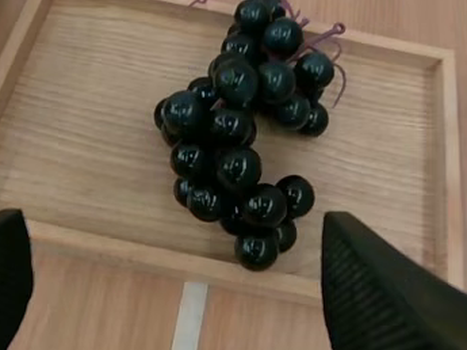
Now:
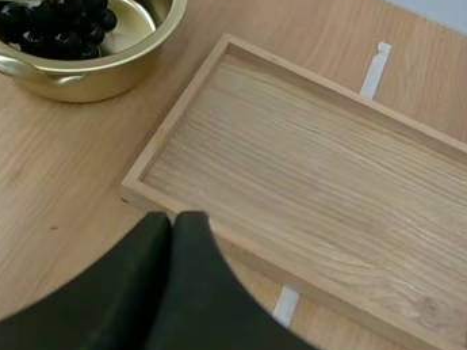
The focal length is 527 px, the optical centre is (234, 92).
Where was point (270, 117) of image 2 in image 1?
[128, 64]
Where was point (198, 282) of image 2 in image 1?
on the gripper
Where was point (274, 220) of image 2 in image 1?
[155, 200]
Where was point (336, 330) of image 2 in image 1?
[262, 319]
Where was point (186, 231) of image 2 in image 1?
on the gripper
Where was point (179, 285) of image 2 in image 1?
on the gripper
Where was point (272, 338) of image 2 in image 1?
on the gripper
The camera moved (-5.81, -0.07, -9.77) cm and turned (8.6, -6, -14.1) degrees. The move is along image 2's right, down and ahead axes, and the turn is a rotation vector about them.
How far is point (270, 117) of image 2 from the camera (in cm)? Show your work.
Same point in image 1: (128, 64)
Lens distortion: small
Without the rotation = (128, 64) rotated by (-8.6, 6, 14.1) degrees = (184, 124)
Disparity in x = 184 - 270 = -86 px
Pixels from centre = 184 - 234 = -50 px
Depth = (focal length × move right - pixels from centre × move ahead) / disparity = (527 × (-5.81) - (-50) × (-9.77)) / (-86) = (-3061.87 - 488.5) / (-86) = -3550.37 / (-86) = 41.3 cm
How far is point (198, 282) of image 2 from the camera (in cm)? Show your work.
Same point in image 1: it moves with the camera, so can't triangulate
Estimated depth ≈ 8.2 cm
